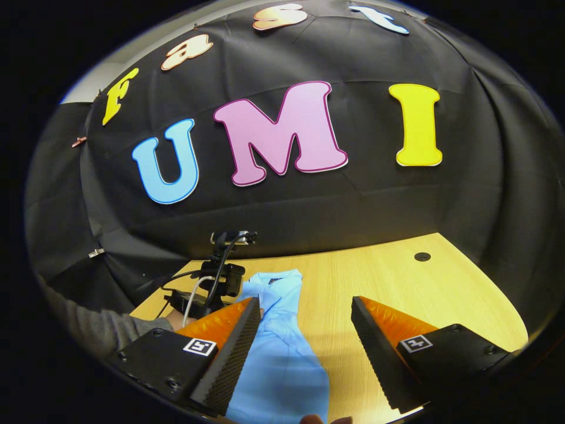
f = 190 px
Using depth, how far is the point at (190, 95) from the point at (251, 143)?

31.5cm

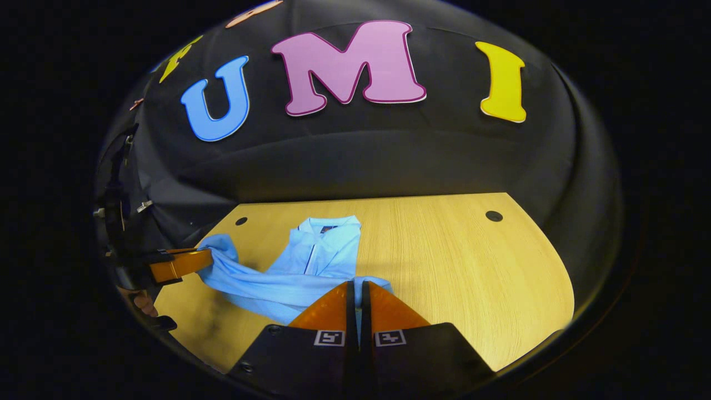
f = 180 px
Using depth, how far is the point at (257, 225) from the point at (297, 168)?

26.4cm

